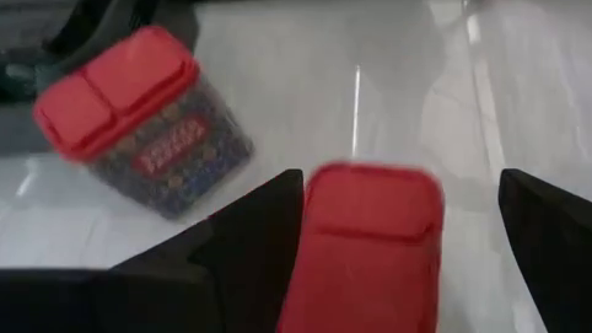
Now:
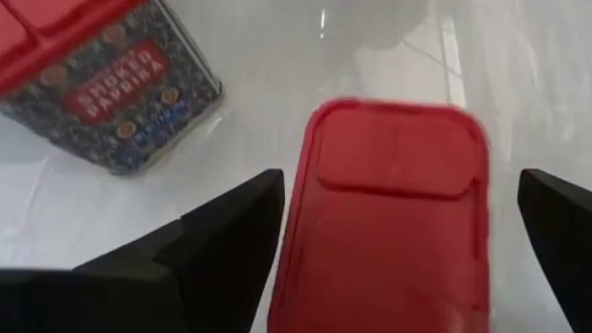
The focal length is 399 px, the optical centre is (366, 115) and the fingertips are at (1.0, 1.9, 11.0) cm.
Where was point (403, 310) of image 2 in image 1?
[368, 324]
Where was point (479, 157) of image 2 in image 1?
[435, 208]
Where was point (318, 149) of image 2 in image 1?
[313, 201]
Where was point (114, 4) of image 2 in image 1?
[171, 89]
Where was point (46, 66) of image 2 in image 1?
[121, 137]
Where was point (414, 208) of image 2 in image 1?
[380, 247]
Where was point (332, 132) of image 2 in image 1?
[323, 189]
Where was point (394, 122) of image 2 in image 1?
[371, 181]
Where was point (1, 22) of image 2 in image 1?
[93, 106]
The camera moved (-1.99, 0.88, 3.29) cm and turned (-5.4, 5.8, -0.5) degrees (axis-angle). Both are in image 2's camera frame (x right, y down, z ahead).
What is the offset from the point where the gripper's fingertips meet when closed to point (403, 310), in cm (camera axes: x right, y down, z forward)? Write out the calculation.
Match in image 1: (368, 324)
Lens distortion: small
With the camera's turn undone = (368, 324) rotated by (5.4, -5.8, 0.5) degrees = (327, 279)
Disparity in x = 327 - 403 = -76 px
Pixels from centre = 327 - 366 = -39 px
Depth = (focal length × move right - pixels from centre × move ahead) / disparity = (399 × (-1.99) - (-39) × 3.29) / (-76) = (-794.01 - (-128.31)) / (-76) = -665.7 / (-76) = 8.8 cm
Right of the camera = (x - centre x) × depth / focal length = (403 - 366) × 8.8 / 399 = 0.8 cm
Down from the camera = (y - centre y) × depth / focal length = (310 - 115) × 8.8 / 399 = 4.3 cm
Offset = (right, down, depth) - fingertips = (0.8, 4.3, 8.8) - (1.0, 1.9, 11.0) = (-0.2, 2.4, -2.2) cm
Between the fingers? maybe
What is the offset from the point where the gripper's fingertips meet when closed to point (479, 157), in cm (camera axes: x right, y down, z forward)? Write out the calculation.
Match in image 1: (435, 208)
Lens distortion: small
With the camera's turn undone = (435, 208) rotated by (5.4, -5.8, 0.5) degrees = (393, 169)
Disparity in x = 393 - 479 = -86 px
Pixels from centre = 393 - 366 = 27 px
Depth = (focal length × move right - pixels from centre × move ahead) / disparity = (399 × (-1.99) - 27 × 3.29) / (-86) = (-794.01 - 88.83) / (-86) = -882.84 / (-86) = 10.3 cm
Right of the camera = (x - centre x) × depth / focal length = (479 - 366) × 10.3 / 399 = 2.9 cm
Down from the camera = (y - centre y) × depth / focal length = (157 - 115) × 10.3 / 399 = 1.1 cm
Offset = (right, down, depth) - fingertips = (2.9, 1.1, 10.3) - (1.0, 1.9, 11.0) = (1.9, -0.8, -0.7) cm
Between the fingers? yes
